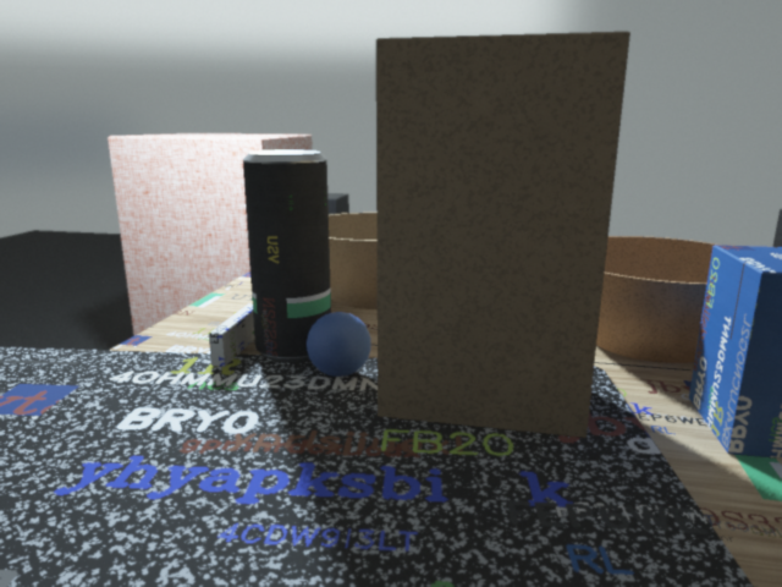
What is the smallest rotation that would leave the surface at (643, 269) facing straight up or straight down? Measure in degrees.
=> 67°.
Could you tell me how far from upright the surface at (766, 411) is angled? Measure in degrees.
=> 0°.
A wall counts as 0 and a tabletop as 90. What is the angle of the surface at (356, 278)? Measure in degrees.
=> 26°.
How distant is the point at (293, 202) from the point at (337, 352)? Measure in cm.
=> 9 cm.
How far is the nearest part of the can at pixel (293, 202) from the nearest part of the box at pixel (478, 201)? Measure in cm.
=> 5 cm.
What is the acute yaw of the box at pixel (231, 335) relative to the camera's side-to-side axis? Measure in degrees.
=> 80°.
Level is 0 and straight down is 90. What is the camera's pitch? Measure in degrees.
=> 16°.
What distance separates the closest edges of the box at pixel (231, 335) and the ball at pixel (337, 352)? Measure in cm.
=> 6 cm.
